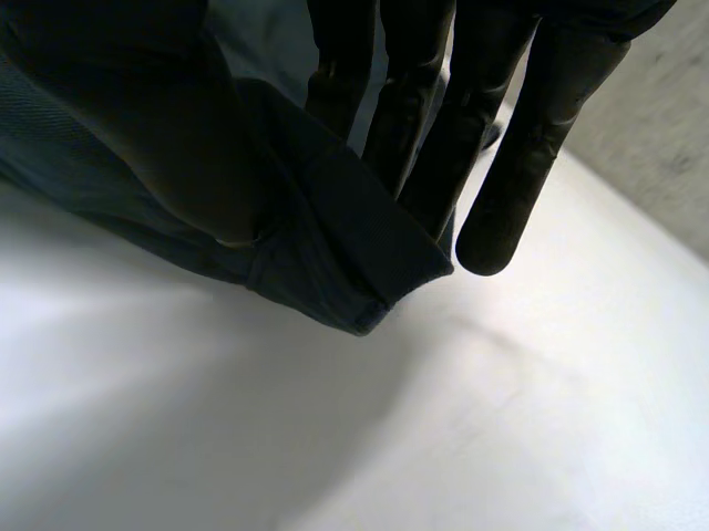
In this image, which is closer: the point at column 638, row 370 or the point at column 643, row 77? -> the point at column 638, row 370
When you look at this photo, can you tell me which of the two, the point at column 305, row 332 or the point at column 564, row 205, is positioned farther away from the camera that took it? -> the point at column 564, row 205
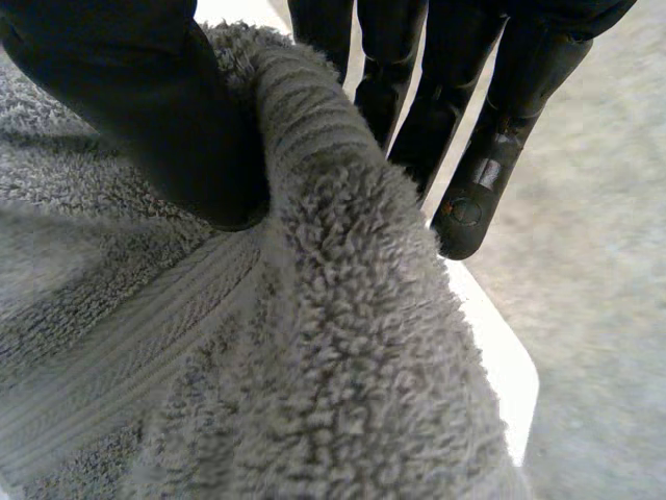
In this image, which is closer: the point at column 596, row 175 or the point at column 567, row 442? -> the point at column 596, row 175
